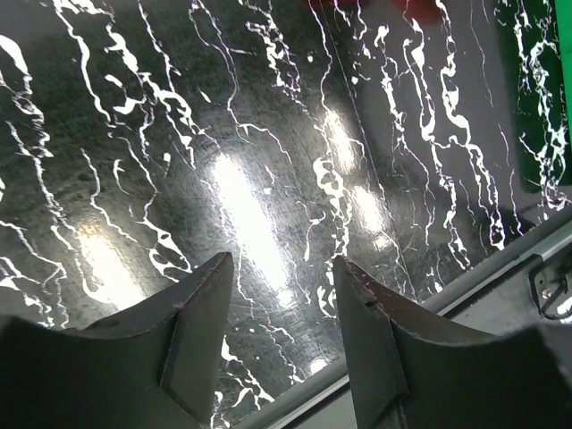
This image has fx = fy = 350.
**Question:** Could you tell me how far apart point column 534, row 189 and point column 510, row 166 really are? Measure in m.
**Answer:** 0.055

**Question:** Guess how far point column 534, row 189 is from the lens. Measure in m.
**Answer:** 0.440

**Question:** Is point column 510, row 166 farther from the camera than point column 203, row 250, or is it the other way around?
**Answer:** point column 510, row 166

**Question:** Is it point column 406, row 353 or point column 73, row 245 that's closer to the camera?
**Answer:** point column 406, row 353

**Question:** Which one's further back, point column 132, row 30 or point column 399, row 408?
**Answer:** point column 132, row 30

